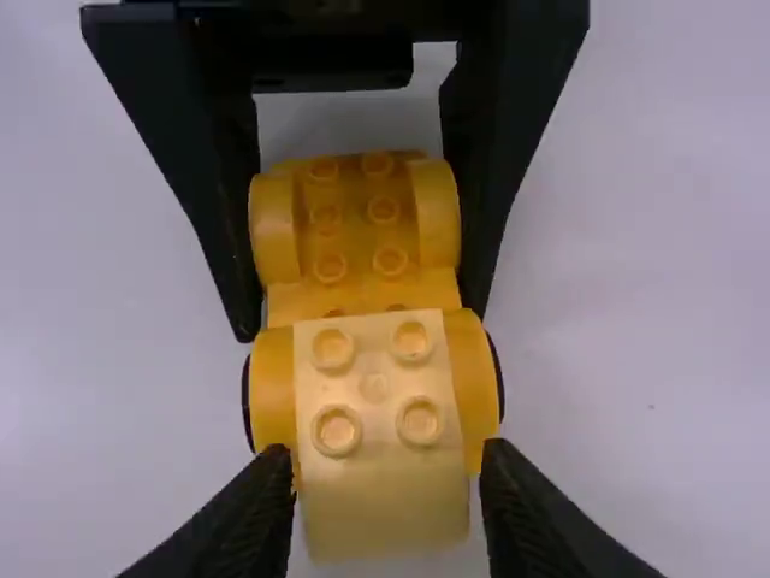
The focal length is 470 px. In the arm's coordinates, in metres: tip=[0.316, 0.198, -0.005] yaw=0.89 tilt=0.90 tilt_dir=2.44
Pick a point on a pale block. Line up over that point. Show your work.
Pale block: at (380, 384)
Spot straight below the gripper: (389, 467)
Gap right in the picture ≈ -0.002 m
Gap up in the picture ≈ 0.017 m
Picture right, in the arm's axes = (cos(yaw), sin(yaw)) = (cos(0.89), sin(0.89)) = (0.629, 0.777)
Picture up, in the arm's axes = (-sin(yaw), cos(yaw)) = (-0.777, 0.629)
Move = gap right · picture right + gap up · picture up = -0.002 · (0.629, 0.777) + 0.017 · (-0.777, 0.629) = (-0.014, 0.009) m
Target = tip + move = (0.316, 0.198) + (-0.014, 0.009) = (0.302, 0.207) m
Length of the move = √((-0.014)² + 0.009²) = 0.017 m
Lined up before the move (within 0.02 m)? 0.017 < 0.02, so yes
